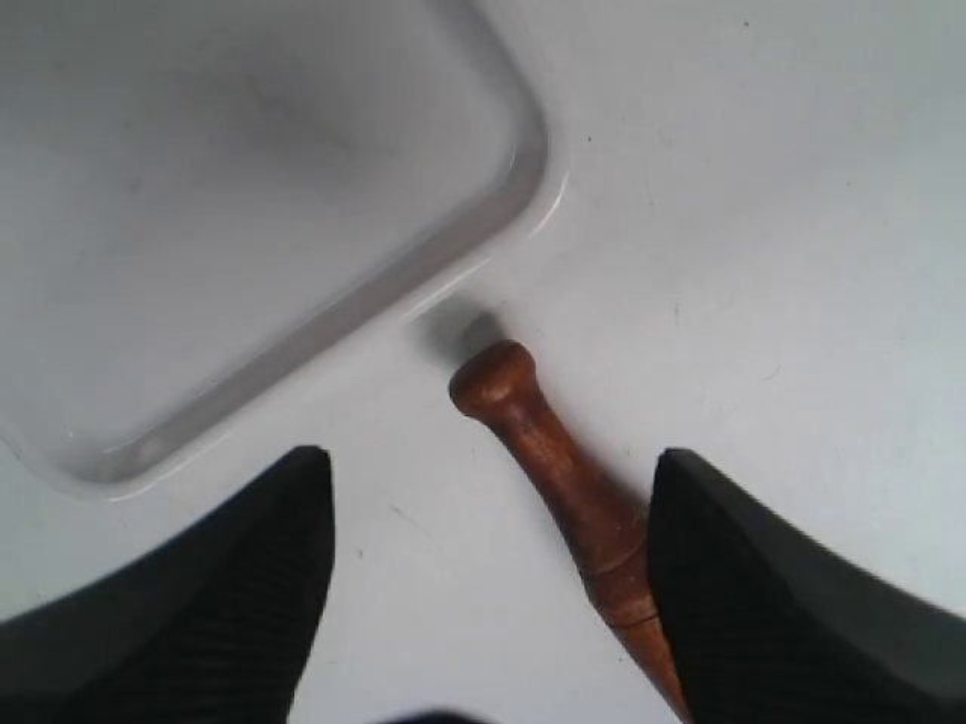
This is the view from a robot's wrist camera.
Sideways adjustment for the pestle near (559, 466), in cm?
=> right: 1.9 cm
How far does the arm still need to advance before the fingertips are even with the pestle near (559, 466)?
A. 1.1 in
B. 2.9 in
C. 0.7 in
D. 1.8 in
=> B
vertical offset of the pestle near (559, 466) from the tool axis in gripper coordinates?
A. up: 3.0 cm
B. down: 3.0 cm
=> B
